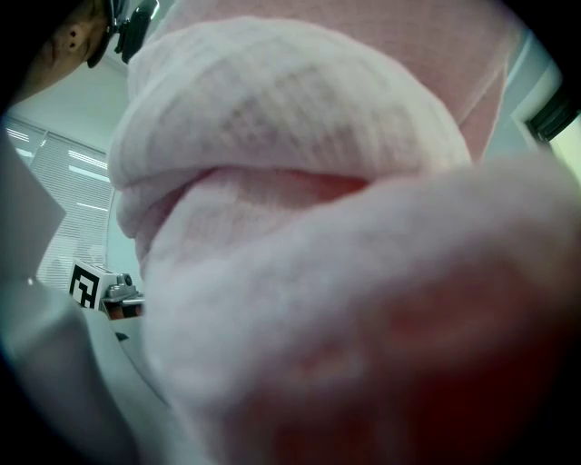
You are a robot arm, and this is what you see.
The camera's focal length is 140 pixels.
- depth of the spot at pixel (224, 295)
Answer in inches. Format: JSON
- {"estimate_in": 3.1}
